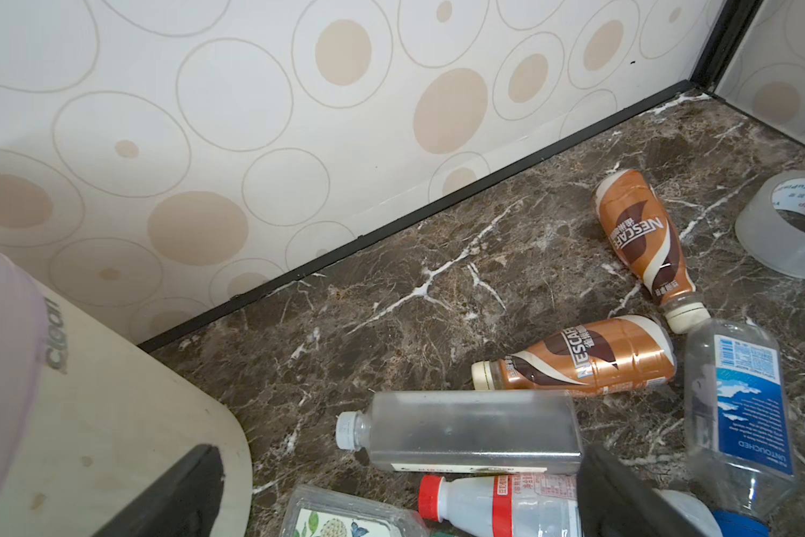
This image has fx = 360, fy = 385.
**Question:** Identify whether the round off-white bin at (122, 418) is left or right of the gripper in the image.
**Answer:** left

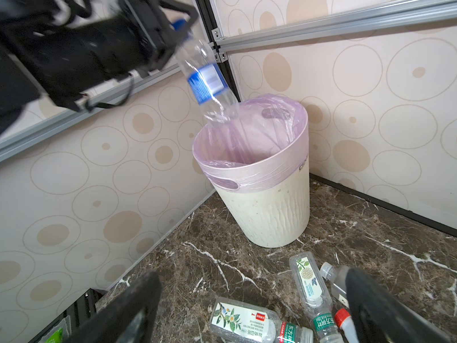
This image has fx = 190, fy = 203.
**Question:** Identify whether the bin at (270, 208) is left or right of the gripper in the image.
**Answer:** right

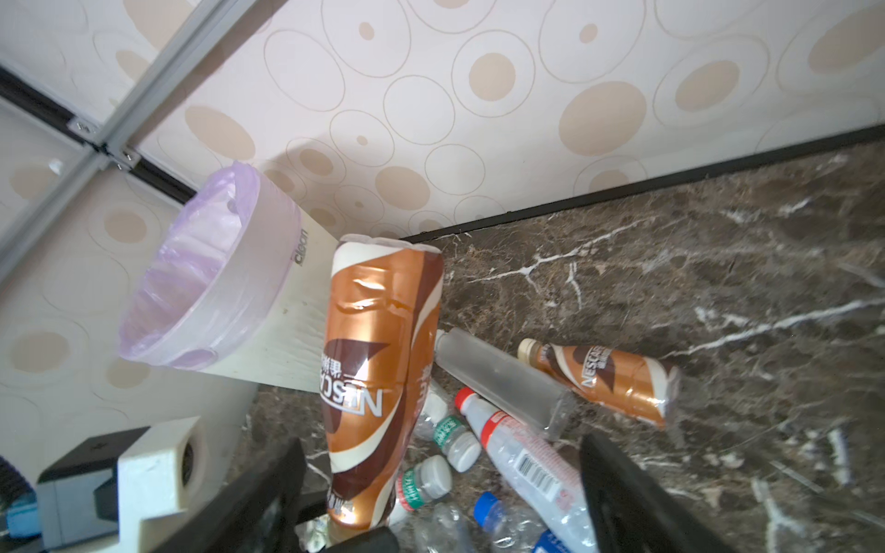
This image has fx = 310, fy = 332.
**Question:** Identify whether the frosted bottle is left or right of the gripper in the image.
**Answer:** right

